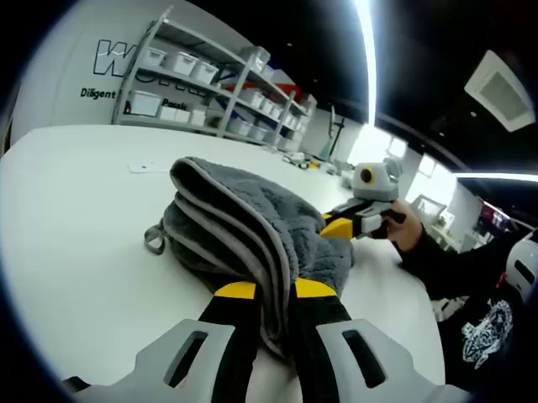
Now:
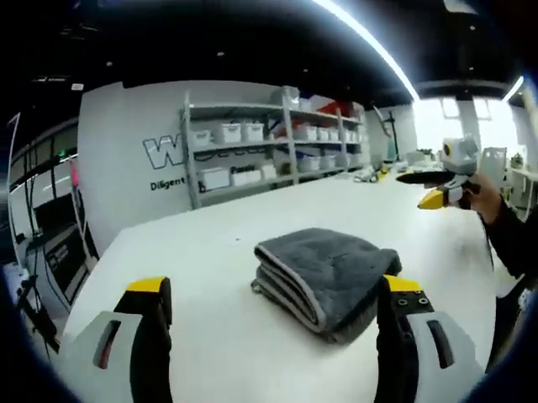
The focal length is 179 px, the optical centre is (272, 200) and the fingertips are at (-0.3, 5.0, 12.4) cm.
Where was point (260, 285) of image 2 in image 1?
[165, 237]
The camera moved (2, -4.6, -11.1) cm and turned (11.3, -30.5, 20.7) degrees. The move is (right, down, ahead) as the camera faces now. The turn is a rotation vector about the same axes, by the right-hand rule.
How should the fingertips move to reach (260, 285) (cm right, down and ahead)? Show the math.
Match in image 1: (165, 237)
Lens distortion: too large to triangulate
Depth by eye ≈ 26.1 cm
Right of the camera ≈ -1.9 cm
Down from the camera ≈ 13.5 cm
Offset = (right, down, depth) - fingertips = (-1.9, 13.5, 26.1) - (-0.3, 5.0, 12.4) = (-1.6, 8.5, 13.7) cm
Between the fingers? no
